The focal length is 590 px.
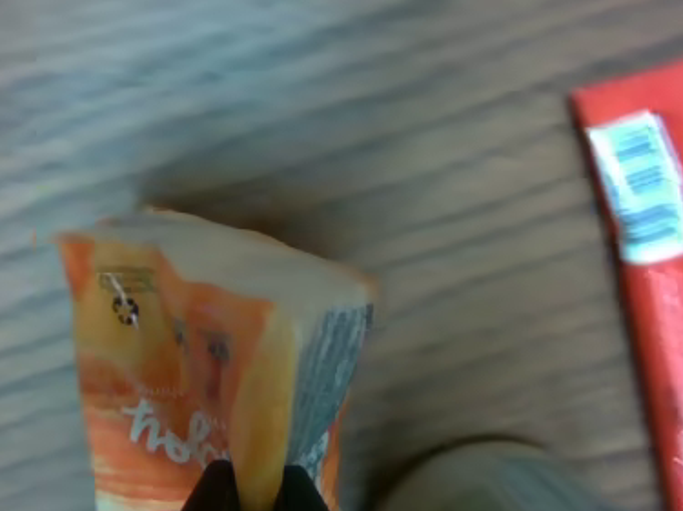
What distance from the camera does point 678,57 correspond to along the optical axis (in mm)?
153

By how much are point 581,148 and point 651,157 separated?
15 millimetres

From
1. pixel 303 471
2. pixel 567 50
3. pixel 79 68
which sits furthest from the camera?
pixel 567 50

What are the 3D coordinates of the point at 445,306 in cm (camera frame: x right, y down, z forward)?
(2.5, 1.3, 15.0)

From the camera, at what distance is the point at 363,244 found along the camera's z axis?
14.4cm

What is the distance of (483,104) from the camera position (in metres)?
0.14

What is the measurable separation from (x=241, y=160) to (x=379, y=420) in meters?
0.07

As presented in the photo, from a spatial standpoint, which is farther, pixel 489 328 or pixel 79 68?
pixel 489 328

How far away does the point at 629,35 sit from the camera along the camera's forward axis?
0.492ft

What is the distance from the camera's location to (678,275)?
14.9 cm

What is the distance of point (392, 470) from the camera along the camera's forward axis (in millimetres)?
153

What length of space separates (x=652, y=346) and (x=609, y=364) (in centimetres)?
1.1

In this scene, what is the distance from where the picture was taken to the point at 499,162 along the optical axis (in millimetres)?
148

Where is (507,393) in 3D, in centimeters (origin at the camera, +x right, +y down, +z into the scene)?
(4.2, 3.6, 15.6)

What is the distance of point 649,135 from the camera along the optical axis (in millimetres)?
147

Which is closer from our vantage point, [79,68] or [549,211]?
[79,68]

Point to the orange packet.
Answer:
(188,390)

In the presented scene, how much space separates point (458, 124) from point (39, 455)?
13.0 cm
